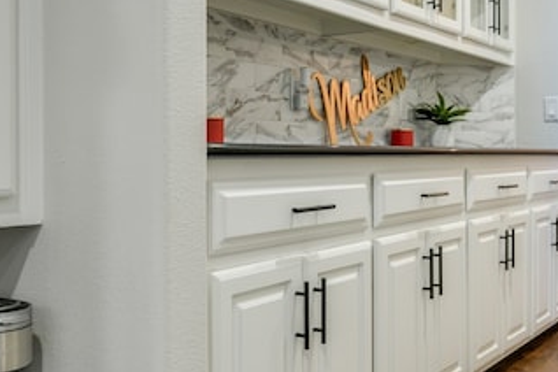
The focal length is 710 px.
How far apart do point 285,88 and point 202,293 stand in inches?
59.7

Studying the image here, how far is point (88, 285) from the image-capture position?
4.50ft

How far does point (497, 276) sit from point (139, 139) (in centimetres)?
193

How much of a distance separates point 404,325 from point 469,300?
510mm

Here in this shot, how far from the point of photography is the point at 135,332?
1301 millimetres

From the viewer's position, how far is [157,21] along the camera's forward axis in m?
1.25

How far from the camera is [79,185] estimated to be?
137 centimetres

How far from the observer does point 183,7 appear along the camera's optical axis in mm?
1271

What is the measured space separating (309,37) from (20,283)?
66.9 inches

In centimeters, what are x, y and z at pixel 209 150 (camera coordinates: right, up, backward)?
(-14, 7, -148)

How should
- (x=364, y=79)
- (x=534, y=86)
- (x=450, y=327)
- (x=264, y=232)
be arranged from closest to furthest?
(x=264, y=232) → (x=450, y=327) → (x=364, y=79) → (x=534, y=86)

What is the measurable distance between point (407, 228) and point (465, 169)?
0.50 meters

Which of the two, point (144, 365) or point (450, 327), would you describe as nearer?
point (144, 365)

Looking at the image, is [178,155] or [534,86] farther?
[534,86]

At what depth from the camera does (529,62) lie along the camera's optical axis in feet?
12.2

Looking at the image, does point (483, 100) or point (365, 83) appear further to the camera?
point (483, 100)

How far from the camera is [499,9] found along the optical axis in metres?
3.54

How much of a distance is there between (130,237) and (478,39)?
8.29 feet

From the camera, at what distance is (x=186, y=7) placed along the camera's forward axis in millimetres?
1280

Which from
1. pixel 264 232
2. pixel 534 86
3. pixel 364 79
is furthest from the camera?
pixel 534 86

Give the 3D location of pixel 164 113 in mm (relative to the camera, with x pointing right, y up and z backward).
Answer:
(-194, 126, -1258)

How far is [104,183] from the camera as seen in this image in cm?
134

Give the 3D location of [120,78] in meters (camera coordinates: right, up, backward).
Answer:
(-0.28, 0.19, -1.31)
